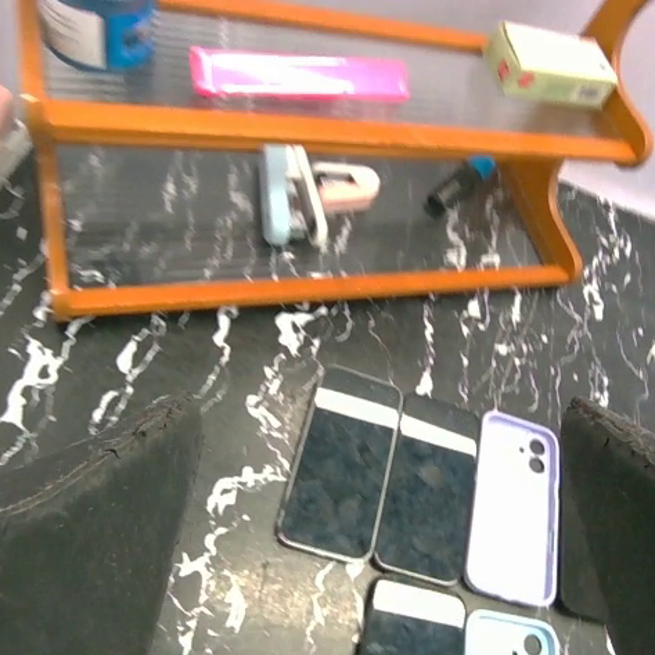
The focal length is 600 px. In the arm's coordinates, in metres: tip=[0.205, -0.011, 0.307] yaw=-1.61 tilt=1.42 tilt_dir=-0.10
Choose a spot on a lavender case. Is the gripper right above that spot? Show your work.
Lavender case: pixel (511, 553)
Where the gripper would land: (221, 581)
Error right in the image ≈ 0.218 m
Error up in the image ≈ 0.032 m
Image right, in the arm's axes = (cos(yaw), sin(yaw)) = (cos(-1.61), sin(-1.61)) = (-0.039, -0.999)
Image up, in the arm's axes = (-sin(yaw), cos(yaw)) = (0.999, -0.039)
Move = error right · image right + error up · image up = 0.218 · (-0.039, -0.999) + 0.032 · (0.999, -0.039) = (0.023, -0.219) m
Target = tip + move = (0.205, -0.011) + (0.023, -0.219) = (0.228, -0.230) m
Distance to move = √(0.023² + (-0.219)²) = 0.220 m
Lined up (within 0.02 m)? 0.220 ≥ 0.02, so no
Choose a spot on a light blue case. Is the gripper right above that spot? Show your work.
Light blue case: pixel (508, 637)
Where the gripper would land: (221, 581)
Error right in the image ≈ 0.210 m
Error up in the image ≈ -0.029 m
Image right, in the arm's axes = (cos(yaw), sin(yaw)) = (cos(-1.61), sin(-1.61)) = (-0.039, -0.999)
Image up, in the arm's axes = (-sin(yaw), cos(yaw)) = (0.999, -0.039)
Move = error right · image right + error up · image up = 0.210 · (-0.039, -0.999) + (-0.029) · (0.999, -0.039) = (-0.037, -0.209) m
Target = tip + move = (0.205, -0.011) + (-0.037, -0.209) = (0.168, -0.220) m
Distance to move = √((-0.037)² + (-0.209)²) = 0.212 m
Lined up (within 0.02 m)? 0.212 ≥ 0.02, so no
